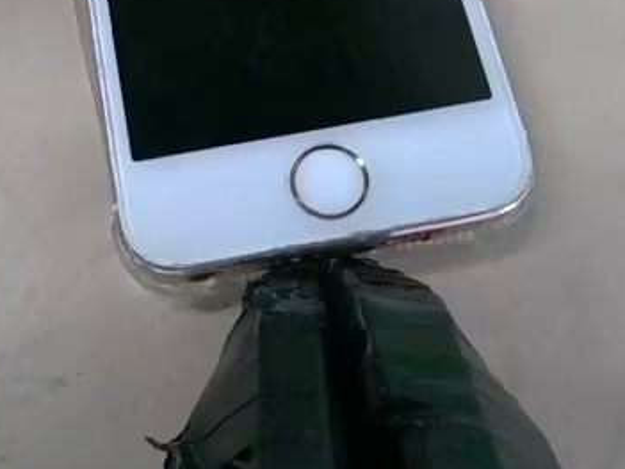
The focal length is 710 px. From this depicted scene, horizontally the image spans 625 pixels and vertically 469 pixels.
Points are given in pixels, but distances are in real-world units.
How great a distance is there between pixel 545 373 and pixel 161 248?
0.192 feet

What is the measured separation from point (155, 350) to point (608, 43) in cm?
8.9

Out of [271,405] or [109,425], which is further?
[109,425]

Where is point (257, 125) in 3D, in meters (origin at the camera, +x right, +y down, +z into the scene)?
(-0.008, -0.015, 0.099)

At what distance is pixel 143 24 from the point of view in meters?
0.102

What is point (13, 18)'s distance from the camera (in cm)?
11.0

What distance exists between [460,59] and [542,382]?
49mm

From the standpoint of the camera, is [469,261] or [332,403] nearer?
[332,403]

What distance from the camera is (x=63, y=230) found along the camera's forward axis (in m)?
0.102

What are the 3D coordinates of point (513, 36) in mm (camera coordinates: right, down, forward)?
(33, -32, 118)

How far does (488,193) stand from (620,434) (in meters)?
0.040

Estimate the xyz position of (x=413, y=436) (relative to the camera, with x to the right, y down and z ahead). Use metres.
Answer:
(0.009, 0.017, 0.061)

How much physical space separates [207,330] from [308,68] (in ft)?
0.133

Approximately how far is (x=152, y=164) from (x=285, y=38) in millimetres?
27

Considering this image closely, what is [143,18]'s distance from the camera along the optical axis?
0.102 metres

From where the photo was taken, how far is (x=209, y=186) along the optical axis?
9.7cm

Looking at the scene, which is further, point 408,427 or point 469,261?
point 469,261

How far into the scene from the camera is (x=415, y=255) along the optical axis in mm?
105

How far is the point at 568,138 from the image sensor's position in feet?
0.376

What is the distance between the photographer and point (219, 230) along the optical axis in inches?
3.77

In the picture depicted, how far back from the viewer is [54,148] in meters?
0.105
